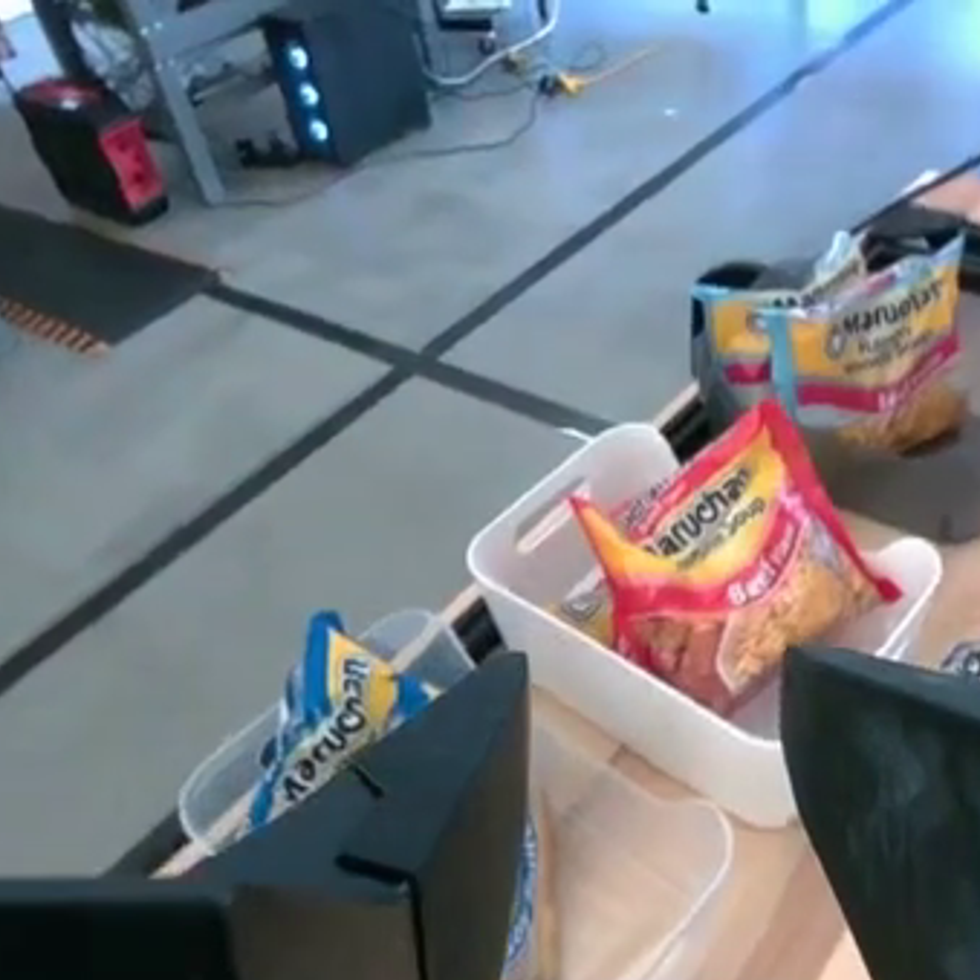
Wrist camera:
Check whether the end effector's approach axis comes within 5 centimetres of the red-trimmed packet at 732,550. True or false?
false
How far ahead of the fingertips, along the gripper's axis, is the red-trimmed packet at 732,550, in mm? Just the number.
308
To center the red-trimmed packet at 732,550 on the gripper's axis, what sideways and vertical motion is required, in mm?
67 to the right and 102 down
